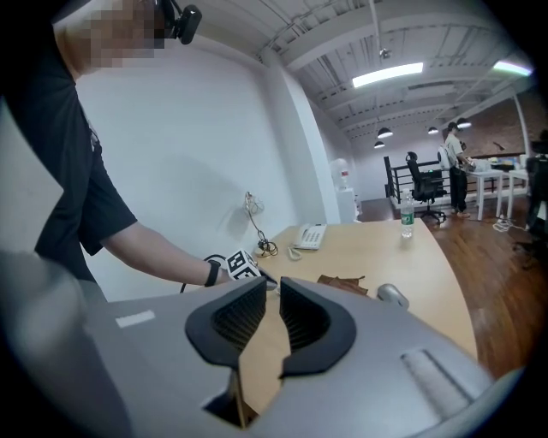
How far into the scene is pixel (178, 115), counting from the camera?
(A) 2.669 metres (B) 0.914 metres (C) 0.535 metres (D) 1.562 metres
C
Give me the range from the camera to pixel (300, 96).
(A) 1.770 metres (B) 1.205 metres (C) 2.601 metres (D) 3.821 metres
B
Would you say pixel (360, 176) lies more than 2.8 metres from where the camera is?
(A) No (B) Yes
B
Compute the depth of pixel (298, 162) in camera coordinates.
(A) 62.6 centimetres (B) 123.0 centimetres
B
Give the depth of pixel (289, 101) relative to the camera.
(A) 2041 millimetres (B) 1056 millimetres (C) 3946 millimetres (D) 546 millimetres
B
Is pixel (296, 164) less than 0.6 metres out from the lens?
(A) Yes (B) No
B
